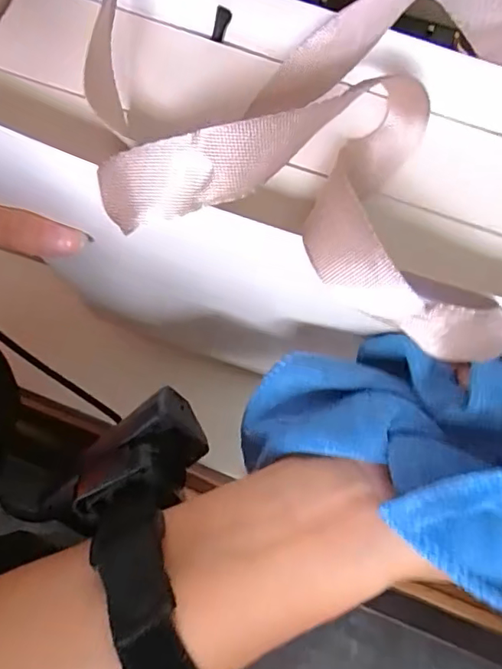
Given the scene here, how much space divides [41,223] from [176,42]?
3.90 inches

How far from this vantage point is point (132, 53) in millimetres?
199

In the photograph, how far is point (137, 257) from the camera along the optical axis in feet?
0.828

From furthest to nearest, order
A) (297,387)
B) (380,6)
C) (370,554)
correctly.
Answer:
(297,387)
(370,554)
(380,6)

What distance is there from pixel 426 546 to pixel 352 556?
0.083 ft

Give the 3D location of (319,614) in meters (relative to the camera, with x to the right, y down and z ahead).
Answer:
(0.024, 0.094, 0.191)

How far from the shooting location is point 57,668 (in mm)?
186

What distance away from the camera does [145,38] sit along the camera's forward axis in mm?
199

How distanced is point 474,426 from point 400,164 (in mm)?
103

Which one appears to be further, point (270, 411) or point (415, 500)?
point (270, 411)

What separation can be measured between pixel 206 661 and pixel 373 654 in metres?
0.441

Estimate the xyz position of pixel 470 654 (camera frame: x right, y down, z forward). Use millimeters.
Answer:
(193, 276, 487)

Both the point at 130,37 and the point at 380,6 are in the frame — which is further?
the point at 130,37

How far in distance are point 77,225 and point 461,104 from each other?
0.168 metres

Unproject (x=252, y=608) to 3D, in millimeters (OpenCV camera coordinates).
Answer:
(1, 91, 190)

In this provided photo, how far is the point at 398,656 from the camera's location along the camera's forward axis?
0.555 metres

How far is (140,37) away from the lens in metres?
0.199

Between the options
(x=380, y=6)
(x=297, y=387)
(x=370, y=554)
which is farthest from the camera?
(x=297, y=387)

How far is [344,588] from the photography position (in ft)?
0.617

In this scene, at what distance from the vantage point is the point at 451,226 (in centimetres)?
18.5

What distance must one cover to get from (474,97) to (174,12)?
0.387 feet

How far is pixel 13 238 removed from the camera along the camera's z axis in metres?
0.238

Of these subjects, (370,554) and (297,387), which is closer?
(370,554)
